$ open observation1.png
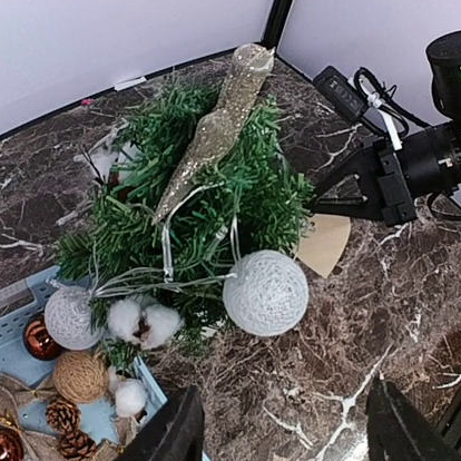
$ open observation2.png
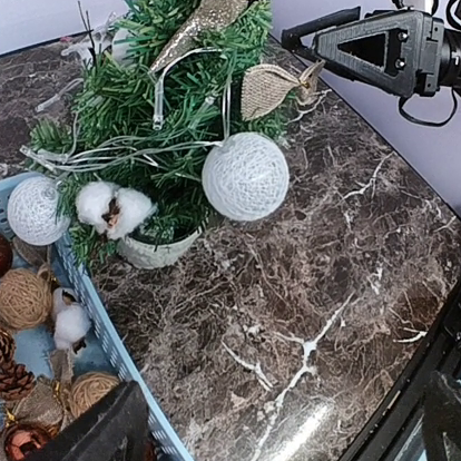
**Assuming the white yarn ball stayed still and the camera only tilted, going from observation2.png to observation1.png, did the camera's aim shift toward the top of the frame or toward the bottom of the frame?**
toward the top of the frame

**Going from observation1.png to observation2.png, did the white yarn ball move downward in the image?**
no

